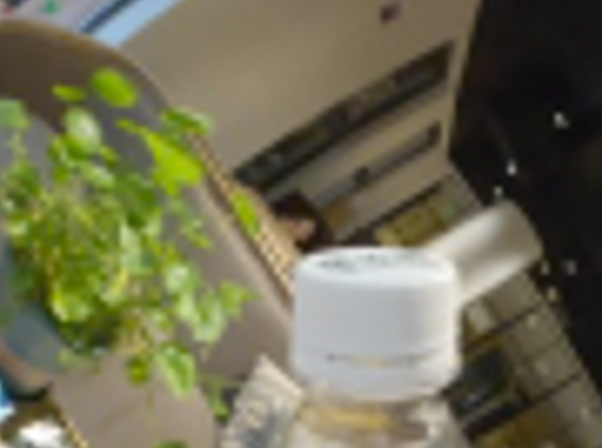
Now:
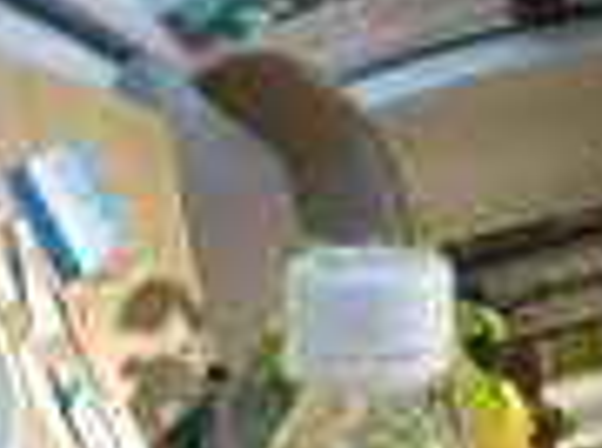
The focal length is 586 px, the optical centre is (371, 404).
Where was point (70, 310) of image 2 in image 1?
out of view
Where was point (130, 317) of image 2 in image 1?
out of view
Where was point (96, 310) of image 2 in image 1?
out of view
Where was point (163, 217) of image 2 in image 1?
out of view
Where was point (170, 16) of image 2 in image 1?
out of view
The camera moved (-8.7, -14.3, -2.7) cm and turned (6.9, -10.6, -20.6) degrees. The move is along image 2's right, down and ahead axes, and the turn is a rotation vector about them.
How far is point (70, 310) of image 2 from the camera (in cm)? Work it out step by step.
Same point in image 1: out of view, so can't triangulate
Depth by eye ≈ 40.6 cm
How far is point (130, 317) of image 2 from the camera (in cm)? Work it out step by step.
Same point in image 1: out of view, so can't triangulate
Depth by eye ≈ 45.0 cm
